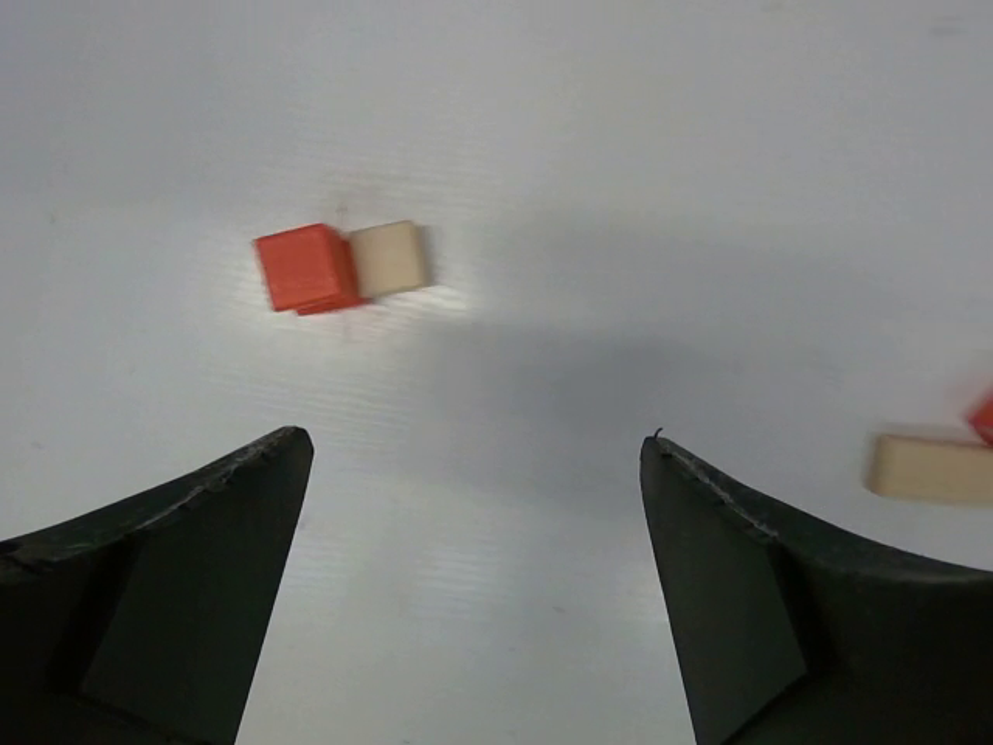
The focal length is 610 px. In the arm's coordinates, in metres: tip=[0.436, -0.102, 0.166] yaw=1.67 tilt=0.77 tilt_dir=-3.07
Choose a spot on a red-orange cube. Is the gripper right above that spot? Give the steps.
Red-orange cube: pixel (307, 267)
Where the gripper would land: (476, 377)
Offset right in the image ≈ -0.065 m
Offset up in the image ≈ 0.050 m
Image right, in the arm's axes = (cos(yaw), sin(yaw)) = (cos(1.67), sin(1.67)) = (-0.099, 0.995)
Image up, in the arm's axes = (-sin(yaw), cos(yaw)) = (-0.995, -0.099)
Move = offset right · image right + offset up · image up = -0.065 · (-0.099, 0.995) + 0.050 · (-0.995, -0.099) = (-0.043, -0.070) m
Goal = tip + move = (0.436, -0.102) + (-0.043, -0.070) = (0.393, -0.172) m
Length of the move = √((-0.043)² + (-0.070)²) = 0.082 m
Lined up (within 0.02 m)? 0.082 ≥ 0.02, so no
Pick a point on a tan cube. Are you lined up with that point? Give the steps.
Tan cube: pixel (388, 258)
Where the gripper would land: (476, 377)
Offset right in the image ≈ -0.039 m
Offset up in the image ≈ 0.056 m
Image right, in the arm's axes = (cos(yaw), sin(yaw)) = (cos(1.67), sin(1.67)) = (-0.099, 0.995)
Image up, in the arm's axes = (-sin(yaw), cos(yaw)) = (-0.995, -0.099)
Move = offset right · image right + offset up · image up = -0.039 · (-0.099, 0.995) + 0.056 · (-0.995, -0.099) = (-0.052, -0.044) m
Goal = tip + move = (0.436, -0.102) + (-0.052, -0.044) = (0.384, -0.146) m
Length of the move = √((-0.052)² + (-0.044)²) = 0.068 m
Lined up (within 0.02 m)? 0.068 ≥ 0.02, so no
